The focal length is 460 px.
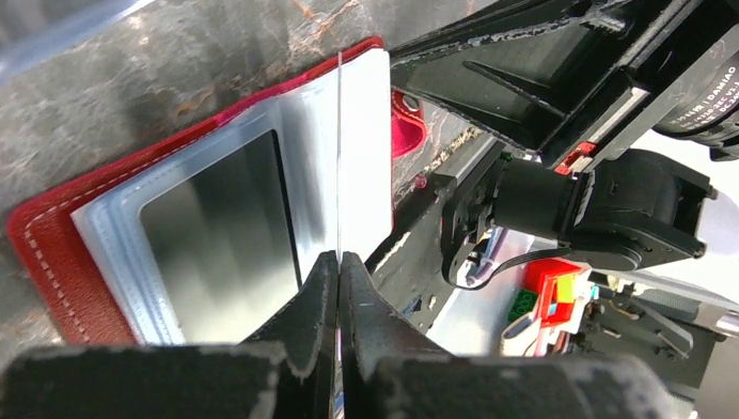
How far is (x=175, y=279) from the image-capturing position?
13.3cm

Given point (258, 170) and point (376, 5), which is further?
point (376, 5)

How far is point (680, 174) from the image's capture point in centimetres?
33.9

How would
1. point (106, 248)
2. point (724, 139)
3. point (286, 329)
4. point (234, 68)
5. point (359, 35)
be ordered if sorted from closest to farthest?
point (286, 329)
point (106, 248)
point (234, 68)
point (359, 35)
point (724, 139)

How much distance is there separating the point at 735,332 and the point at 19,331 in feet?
3.60

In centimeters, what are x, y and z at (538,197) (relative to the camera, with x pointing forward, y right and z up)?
(37.7, 13.5, 1.0)

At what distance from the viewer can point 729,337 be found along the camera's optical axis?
3.050ft

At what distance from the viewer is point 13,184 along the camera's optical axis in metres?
0.09

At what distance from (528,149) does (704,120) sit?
0.07 m

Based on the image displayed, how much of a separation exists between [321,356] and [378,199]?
14.5 centimetres

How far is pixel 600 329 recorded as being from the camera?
1.33 metres

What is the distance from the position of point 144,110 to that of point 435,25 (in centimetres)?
18.1

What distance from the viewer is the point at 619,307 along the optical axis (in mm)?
1279

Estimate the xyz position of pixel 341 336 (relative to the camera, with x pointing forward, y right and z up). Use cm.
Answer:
(8.7, -0.5, -2.4)

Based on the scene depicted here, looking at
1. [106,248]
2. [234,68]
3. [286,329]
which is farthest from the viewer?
[234,68]

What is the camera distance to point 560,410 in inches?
1.25

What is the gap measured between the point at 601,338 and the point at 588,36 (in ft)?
4.46

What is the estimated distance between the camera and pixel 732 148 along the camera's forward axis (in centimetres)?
22.2

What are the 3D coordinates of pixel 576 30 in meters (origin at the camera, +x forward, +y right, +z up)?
(0.186, 0.081, 0.071)

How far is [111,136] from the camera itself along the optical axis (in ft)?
0.36

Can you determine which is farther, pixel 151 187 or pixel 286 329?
pixel 151 187

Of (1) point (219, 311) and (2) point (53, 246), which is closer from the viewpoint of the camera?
(2) point (53, 246)

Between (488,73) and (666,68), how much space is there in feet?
0.21
